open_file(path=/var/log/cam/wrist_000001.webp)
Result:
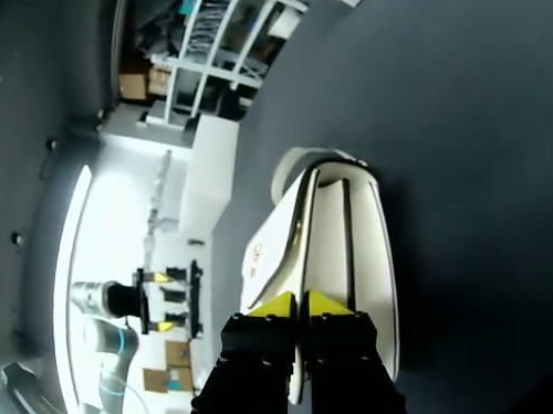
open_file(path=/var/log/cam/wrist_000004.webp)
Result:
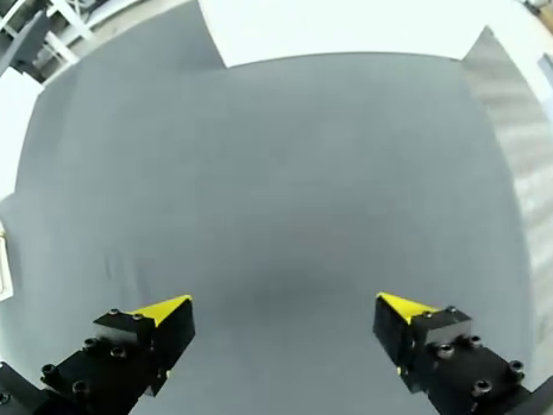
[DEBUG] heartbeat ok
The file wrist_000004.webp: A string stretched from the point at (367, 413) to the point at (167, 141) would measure 0.4 m.
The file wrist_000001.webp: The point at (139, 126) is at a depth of 3.2 m.
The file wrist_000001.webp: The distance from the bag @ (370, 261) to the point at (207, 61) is 2.9 m.
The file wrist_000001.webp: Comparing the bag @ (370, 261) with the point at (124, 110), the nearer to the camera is the bag @ (370, 261).
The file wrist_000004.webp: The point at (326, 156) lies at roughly 0.3 m from the camera.
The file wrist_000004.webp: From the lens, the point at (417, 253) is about 0.2 m away.
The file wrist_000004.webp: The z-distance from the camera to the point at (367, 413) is 0.2 m.
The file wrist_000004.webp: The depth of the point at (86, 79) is 0.4 m.
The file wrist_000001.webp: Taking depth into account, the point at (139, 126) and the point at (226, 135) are 3.3 m apart.
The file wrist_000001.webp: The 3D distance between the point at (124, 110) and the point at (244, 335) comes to 4.4 m.
